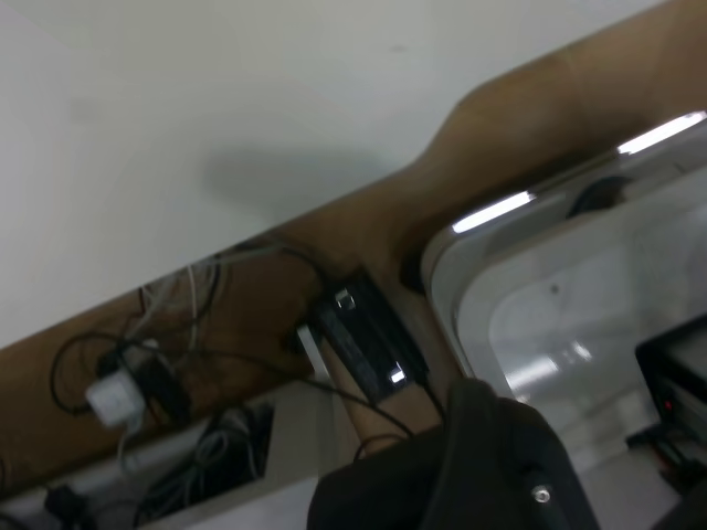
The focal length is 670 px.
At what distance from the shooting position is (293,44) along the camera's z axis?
0.380 metres

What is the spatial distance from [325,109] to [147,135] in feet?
0.335

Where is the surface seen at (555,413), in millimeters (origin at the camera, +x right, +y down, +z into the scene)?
(116, 84, 408)

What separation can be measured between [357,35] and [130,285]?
19.7cm

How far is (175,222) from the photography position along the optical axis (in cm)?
39.9

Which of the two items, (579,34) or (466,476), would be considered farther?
(579,34)

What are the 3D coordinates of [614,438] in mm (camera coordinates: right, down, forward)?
(154, 101, 416)

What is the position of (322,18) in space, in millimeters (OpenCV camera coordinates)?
(-22, -142, 378)

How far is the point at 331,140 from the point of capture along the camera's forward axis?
0.392 m

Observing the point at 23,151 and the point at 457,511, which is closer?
the point at 457,511

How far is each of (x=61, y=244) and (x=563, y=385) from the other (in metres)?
0.308

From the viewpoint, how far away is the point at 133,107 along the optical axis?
1.261ft

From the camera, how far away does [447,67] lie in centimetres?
38.6

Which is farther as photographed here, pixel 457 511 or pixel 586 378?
pixel 586 378

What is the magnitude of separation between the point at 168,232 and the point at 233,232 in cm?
3.8

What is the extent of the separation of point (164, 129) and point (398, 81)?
13.6 centimetres

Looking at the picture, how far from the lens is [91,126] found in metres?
0.386

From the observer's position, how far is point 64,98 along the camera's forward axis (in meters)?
0.382

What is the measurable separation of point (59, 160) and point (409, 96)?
20.3cm

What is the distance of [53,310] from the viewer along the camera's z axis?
407mm

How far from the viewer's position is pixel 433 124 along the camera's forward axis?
15.41 inches
